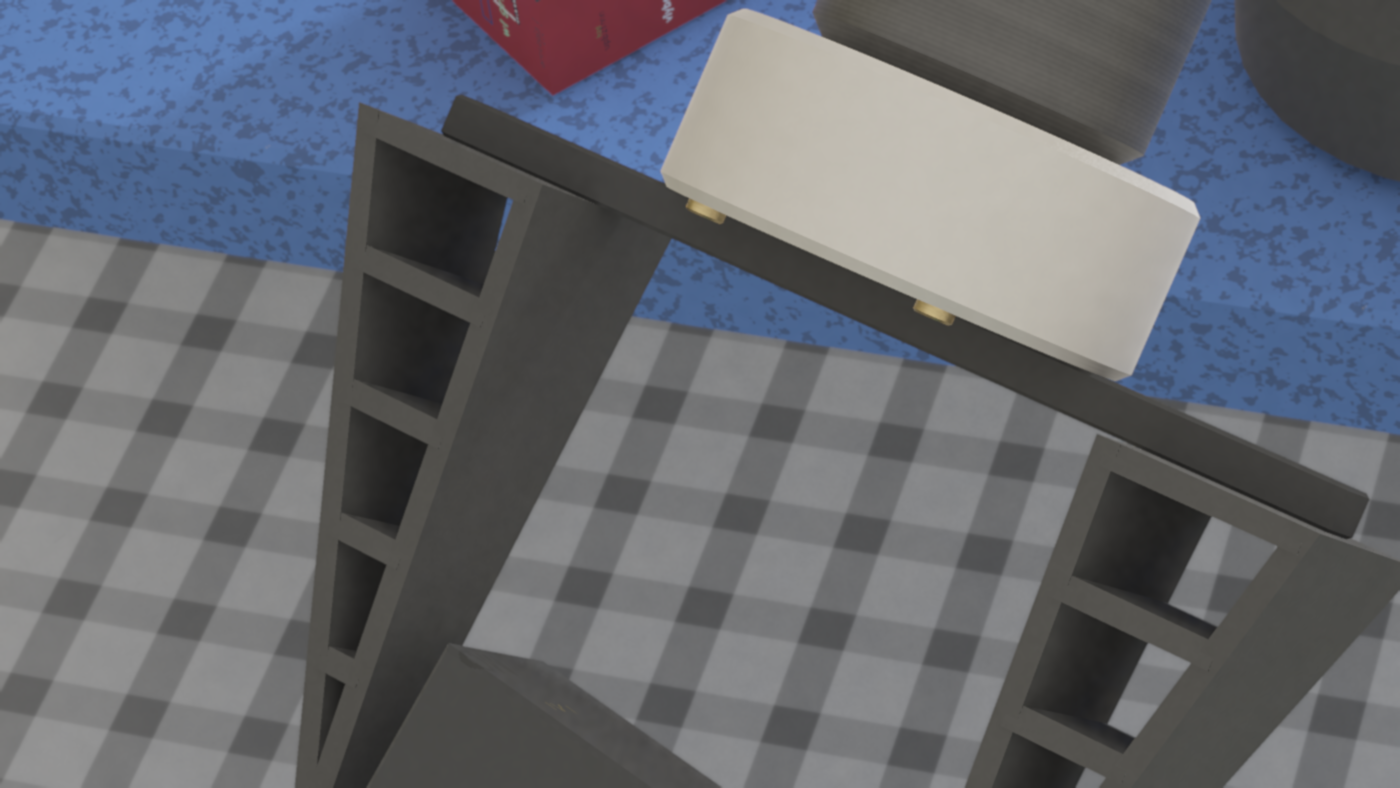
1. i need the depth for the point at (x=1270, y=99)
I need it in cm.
78.0 cm.
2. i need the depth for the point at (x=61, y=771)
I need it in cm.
176.9 cm.
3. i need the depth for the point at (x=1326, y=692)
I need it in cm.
173.2 cm.
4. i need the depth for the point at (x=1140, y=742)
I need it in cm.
52.0 cm.
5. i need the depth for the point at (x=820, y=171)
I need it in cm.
52.9 cm.
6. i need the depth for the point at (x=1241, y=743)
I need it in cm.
53.7 cm.
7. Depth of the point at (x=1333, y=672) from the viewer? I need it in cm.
173.8 cm.
